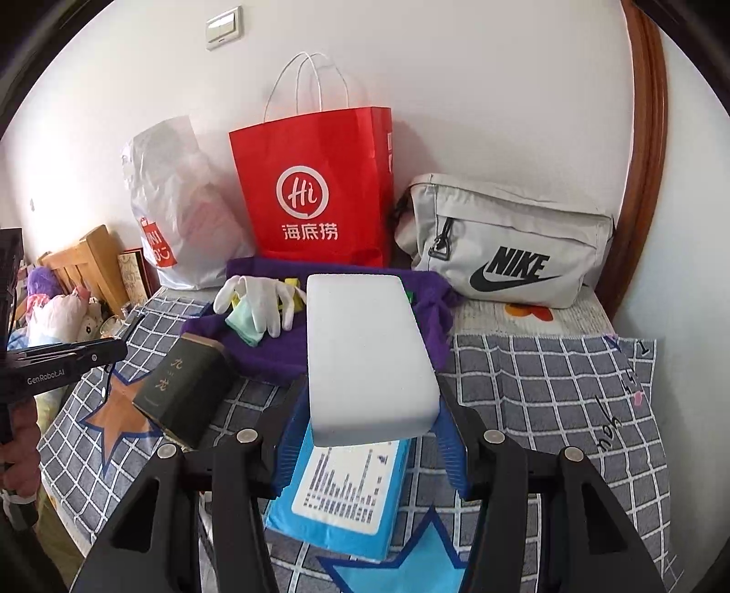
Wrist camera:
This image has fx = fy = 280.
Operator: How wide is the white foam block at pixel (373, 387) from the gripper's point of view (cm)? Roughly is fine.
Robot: Around 5cm across.
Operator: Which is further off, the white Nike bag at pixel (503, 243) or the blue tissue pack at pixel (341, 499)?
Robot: The white Nike bag sits farther back.
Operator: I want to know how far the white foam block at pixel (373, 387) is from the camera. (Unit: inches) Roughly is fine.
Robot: The white foam block at pixel (373, 387) sits about 4in away.
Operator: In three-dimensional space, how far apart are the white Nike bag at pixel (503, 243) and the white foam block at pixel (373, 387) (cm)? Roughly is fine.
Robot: 33cm or so.
